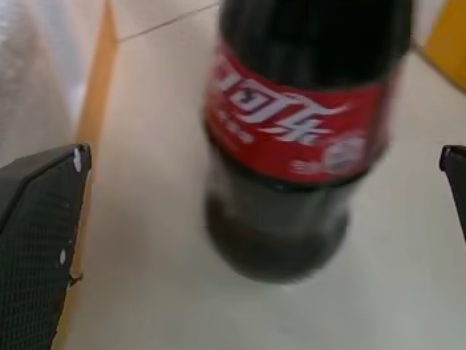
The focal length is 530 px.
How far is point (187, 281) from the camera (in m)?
0.20
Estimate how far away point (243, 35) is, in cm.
12.8
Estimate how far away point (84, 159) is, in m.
0.10
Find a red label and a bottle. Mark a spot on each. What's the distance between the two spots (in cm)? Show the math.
Red label: at (291, 133), depth ~ 13.6 cm
Bottle: at (315, 16), depth ~ 11.7 cm
Offset in the image plane ~ 2.7 cm
Depth offset = 13.6 - 11.7 = 1.9 cm
Total distance = sqrt(offset in the image plane**2 + depth offset**2) = sqrt(2.7**2 + 1.9**2) = 3.3 cm
